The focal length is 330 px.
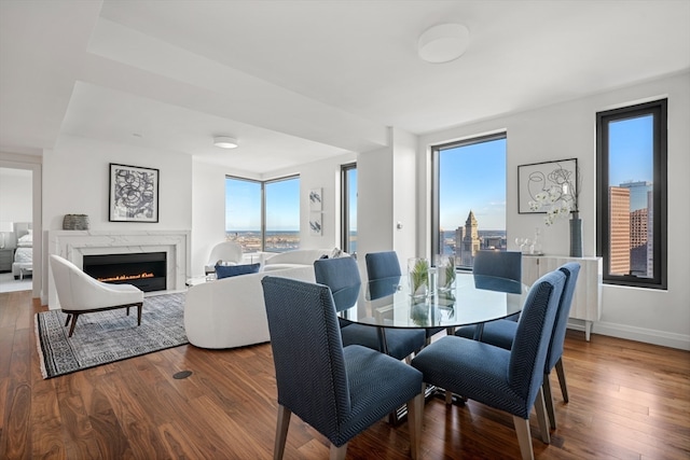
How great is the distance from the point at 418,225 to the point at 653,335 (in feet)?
9.21

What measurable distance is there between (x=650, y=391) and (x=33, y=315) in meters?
6.56

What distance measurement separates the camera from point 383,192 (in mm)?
4656

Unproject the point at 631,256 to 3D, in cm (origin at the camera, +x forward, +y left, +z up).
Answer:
(340, -298, -28)

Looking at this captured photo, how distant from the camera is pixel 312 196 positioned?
677 centimetres

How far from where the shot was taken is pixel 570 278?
1.73 m

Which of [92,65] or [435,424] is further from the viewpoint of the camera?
[92,65]

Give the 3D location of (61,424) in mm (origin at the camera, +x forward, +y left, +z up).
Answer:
(1929, 1671, -1152)

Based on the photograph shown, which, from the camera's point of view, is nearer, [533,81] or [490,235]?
[533,81]

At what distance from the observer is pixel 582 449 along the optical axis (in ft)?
5.56

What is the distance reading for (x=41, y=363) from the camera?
276 cm

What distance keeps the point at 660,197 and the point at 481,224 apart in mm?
1815

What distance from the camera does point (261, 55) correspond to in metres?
2.65

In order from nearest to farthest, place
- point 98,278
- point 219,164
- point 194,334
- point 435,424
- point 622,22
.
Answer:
1. point 435,424
2. point 622,22
3. point 194,334
4. point 98,278
5. point 219,164

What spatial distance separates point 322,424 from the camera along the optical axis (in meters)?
1.30

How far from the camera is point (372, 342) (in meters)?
2.09

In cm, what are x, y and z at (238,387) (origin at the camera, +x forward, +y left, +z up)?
(239, 78, -115)

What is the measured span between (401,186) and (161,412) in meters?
3.72

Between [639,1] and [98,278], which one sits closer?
[639,1]

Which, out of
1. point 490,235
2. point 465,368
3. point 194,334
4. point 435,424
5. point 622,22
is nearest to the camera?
point 465,368

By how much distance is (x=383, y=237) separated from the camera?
15.2 ft

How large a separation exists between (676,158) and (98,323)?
20.8ft

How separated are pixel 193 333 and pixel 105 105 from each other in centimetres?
283
